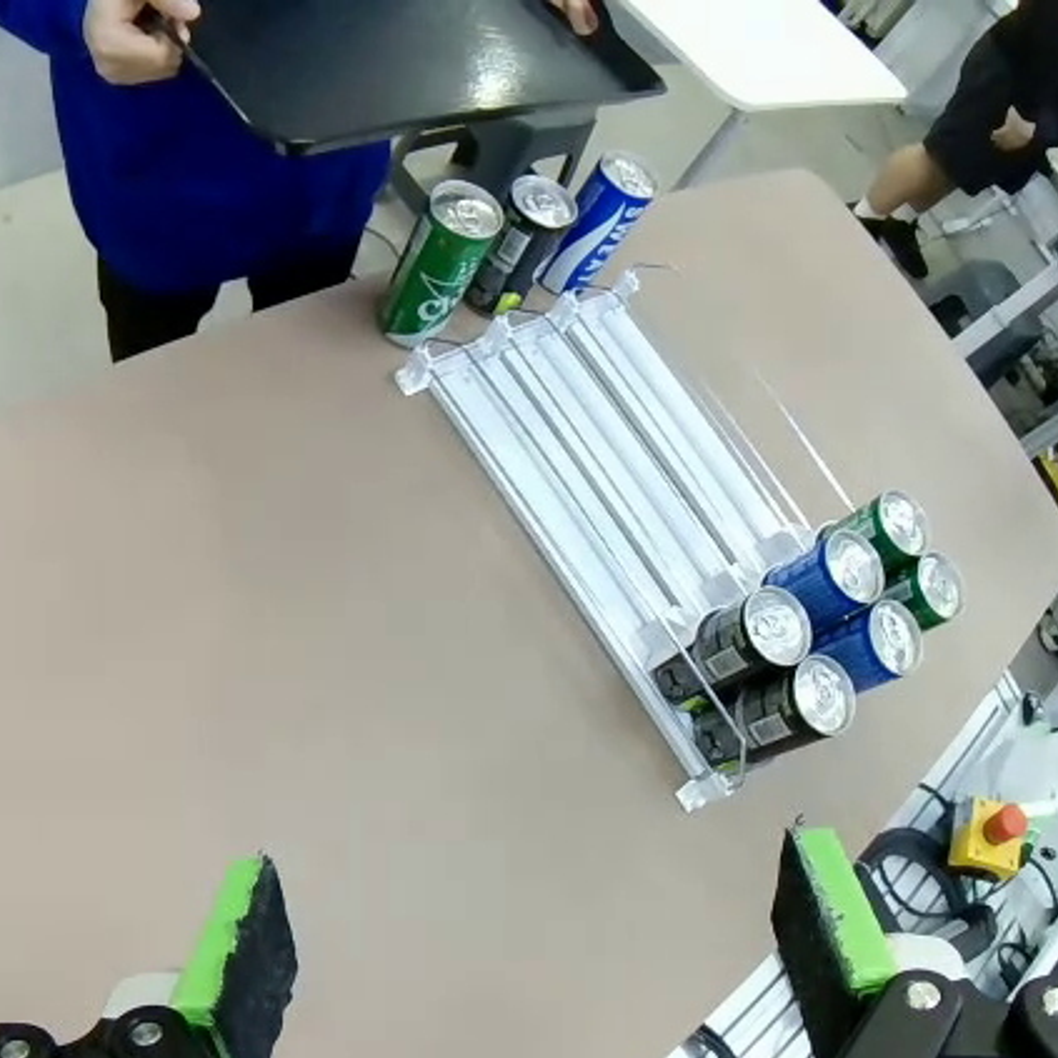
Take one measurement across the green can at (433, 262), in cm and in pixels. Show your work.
Actual span ≈ 4.8 cm
Edges: (406, 249), (469, 280)
Span in pixels = √((469 − 406)² + (280 − 249)²) = 70 px
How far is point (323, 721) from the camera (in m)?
0.550
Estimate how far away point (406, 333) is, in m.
0.651
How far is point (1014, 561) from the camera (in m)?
0.870
